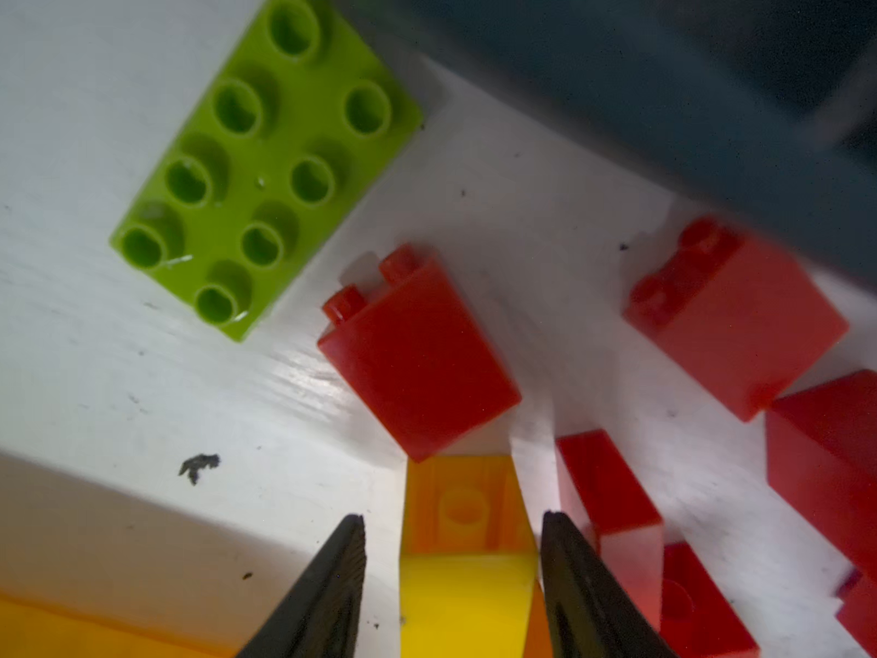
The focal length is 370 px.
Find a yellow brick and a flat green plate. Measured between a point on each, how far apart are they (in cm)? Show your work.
Yellow brick: at (467, 593), depth ≈ 8.1 cm
Flat green plate: at (262, 170), depth ≈ 7.4 cm
Offset in the image plane ≈ 9.4 cm
Depth offset = 8.1 - 7.4 = 0.7 cm
Total distance = √(offset in the image plane² + depth offset²) = √(9.4² + 0.7²) = 9.4 cm
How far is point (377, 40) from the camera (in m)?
0.07
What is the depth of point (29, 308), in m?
0.09
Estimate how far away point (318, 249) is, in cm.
8.6
